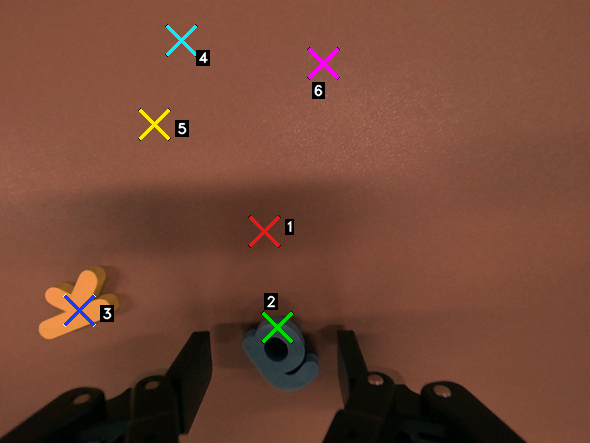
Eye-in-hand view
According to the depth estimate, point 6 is 14.3 cm from the camera.
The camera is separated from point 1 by 15.2 cm.
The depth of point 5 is 14.6 cm.
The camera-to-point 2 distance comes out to 15.1 cm.
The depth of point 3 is 14.9 cm.
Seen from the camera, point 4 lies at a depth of 14.2 cm.
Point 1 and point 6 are 7.2 cm apart.
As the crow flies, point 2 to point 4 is 12.3 cm.
